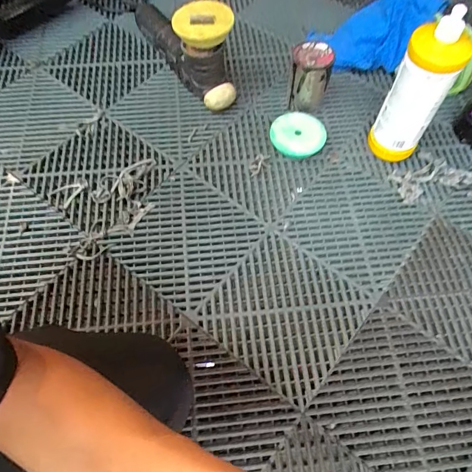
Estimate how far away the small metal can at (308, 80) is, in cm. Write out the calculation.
Opposite edges: (314, 41), (308, 112)
Real size ≈ 13.4 cm
Size in the image = √((314 − 308)² + (112 − 41)²) = 71 px
Focal length ≈ 380 px
Distance from the camera = focal length × real size / size in the image = 380 × 13.4 / 71 = 71.7 cm
